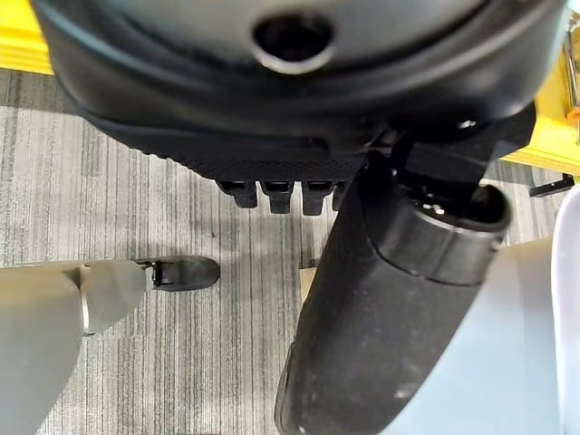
nearer to lens (the spot at pixel (203, 260) / the spot at pixel (314, 16)) ... the spot at pixel (314, 16)
straight-line distance the spot at pixel (203, 260) to the spot at pixel (207, 344) ... 17.1 cm
the spot at pixel (154, 263) depth estimate ... 52.0 cm
range to the spot at pixel (228, 343) ... 56.8 cm
closer: the spot at pixel (422, 310) or the spot at pixel (314, 406) ... the spot at pixel (422, 310)
